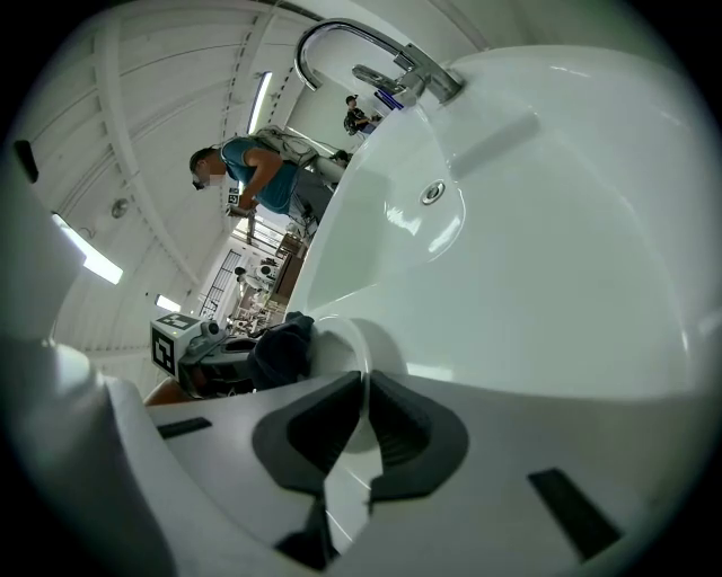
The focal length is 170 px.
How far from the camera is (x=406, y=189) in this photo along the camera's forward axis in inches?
17.78

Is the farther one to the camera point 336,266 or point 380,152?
point 380,152

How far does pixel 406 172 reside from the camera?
1.591ft

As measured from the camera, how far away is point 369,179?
0.57 m

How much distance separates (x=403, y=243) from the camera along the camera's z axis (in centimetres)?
38.4

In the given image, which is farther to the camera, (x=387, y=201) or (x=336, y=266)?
(x=387, y=201)

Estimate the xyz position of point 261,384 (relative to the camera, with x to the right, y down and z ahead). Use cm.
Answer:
(-12.0, 11.4, 16.5)

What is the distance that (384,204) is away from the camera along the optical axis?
525mm

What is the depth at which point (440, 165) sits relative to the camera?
35.3cm

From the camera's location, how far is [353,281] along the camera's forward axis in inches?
15.61

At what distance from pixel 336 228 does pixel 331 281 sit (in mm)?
163

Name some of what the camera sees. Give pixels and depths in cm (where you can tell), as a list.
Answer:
- plate (342,339)
- cloth (283,348): 18.5 cm

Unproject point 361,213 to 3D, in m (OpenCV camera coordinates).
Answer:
(-0.006, -0.225, 0.491)

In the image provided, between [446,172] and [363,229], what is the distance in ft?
0.84

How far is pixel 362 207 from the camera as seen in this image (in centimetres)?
50.2

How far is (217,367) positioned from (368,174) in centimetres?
71.4

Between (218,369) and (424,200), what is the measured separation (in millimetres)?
501
